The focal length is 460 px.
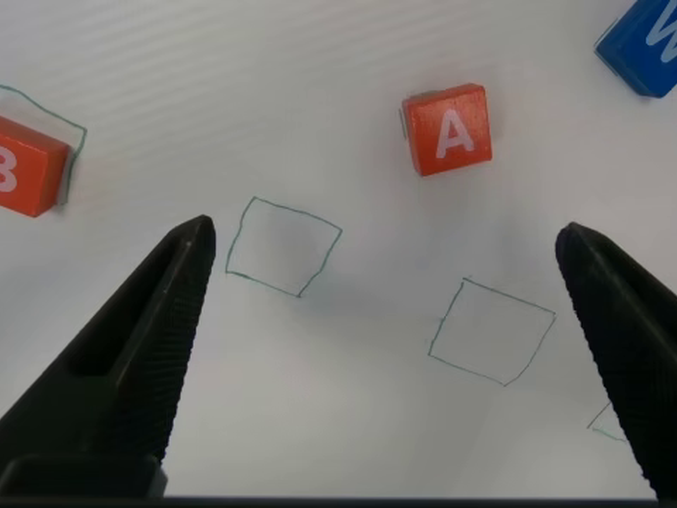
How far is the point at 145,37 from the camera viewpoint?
0.557 feet

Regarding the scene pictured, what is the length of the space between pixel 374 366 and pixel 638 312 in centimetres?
16.4

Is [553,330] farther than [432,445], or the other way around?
[432,445]

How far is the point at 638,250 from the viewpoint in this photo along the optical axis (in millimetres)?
220

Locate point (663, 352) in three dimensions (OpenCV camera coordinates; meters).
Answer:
(0.057, 0.017, 0.078)

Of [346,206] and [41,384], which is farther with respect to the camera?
[346,206]

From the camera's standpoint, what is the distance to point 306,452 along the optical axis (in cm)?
26.2

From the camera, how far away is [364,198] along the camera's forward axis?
20.1 cm

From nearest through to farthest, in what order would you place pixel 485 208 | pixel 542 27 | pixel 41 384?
pixel 41 384 → pixel 542 27 → pixel 485 208

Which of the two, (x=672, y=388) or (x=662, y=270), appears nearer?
(x=672, y=388)

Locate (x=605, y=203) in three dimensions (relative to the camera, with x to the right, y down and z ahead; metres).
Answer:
(0.125, -0.023, 0.209)

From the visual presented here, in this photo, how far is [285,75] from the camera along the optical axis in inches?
7.00

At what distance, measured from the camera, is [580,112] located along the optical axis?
190mm

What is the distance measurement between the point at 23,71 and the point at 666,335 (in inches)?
8.55

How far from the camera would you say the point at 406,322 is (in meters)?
0.23

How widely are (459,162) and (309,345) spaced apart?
115mm

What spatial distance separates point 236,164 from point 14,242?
103 mm

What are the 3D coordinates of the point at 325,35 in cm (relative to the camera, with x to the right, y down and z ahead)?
(-0.5, -8.3, 17.3)

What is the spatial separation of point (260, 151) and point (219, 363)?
110 mm

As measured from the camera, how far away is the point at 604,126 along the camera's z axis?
0.19m

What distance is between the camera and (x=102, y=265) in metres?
0.21

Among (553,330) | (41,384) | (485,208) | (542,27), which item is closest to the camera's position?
(41,384)
